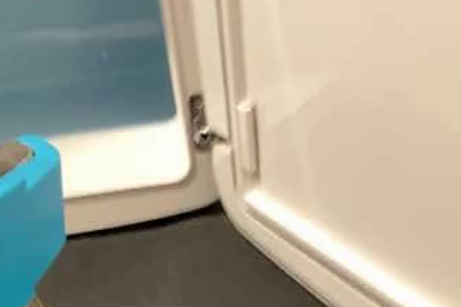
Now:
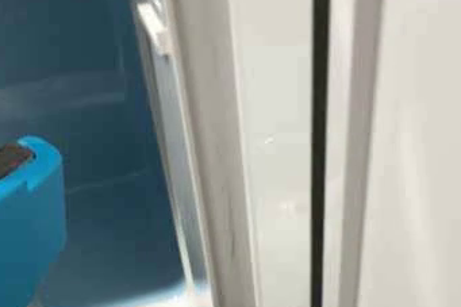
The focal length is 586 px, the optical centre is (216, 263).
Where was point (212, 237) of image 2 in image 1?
[172, 3]
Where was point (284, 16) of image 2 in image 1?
out of view
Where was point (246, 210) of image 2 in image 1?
out of view
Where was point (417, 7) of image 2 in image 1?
out of view
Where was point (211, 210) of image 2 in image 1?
out of view
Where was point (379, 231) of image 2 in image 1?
out of view
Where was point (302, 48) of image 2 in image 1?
out of view
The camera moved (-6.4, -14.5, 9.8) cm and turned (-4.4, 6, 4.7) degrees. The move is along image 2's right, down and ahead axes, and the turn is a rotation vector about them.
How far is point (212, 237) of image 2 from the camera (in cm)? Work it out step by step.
In image 1: (172, 3)
Lens distortion: small
With the camera's turn undone = (172, 3) rotated by (4.4, -6, -4.7) degrees = (82, -50)
Shift in y = -50 − 237 = -287 px
Pixels from centre = -50 − 263 = -313 px
Depth = (focal length × move down − pixels from centre × move ahead) / shift = (586 × (-14.5) − (-313) × 9.8) / (-287) = (-8497 − (-3067.4)) / (-287) = -5429.6 / (-287) = 18.9 cm
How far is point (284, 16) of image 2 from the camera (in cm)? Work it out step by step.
In image 1: out of view, so can't triangulate
Depth ≈ 12.4 cm
